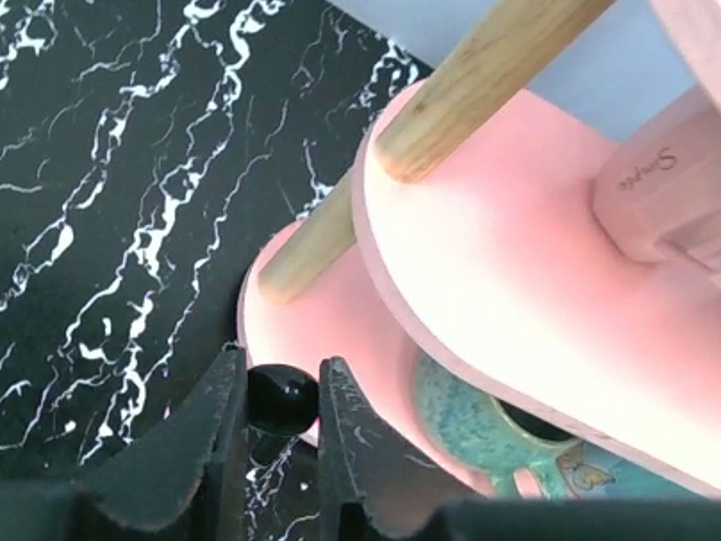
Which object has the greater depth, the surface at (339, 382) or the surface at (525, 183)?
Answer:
the surface at (525, 183)
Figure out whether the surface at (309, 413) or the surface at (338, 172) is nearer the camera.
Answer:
the surface at (309, 413)
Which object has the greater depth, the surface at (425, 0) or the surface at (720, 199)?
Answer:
the surface at (425, 0)
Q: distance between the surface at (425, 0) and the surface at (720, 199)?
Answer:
approx. 38.2cm
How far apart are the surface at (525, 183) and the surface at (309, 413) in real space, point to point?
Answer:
approx. 25.7cm
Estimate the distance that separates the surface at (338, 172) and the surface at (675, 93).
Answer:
approx. 30.1cm
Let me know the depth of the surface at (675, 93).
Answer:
approx. 62.7cm
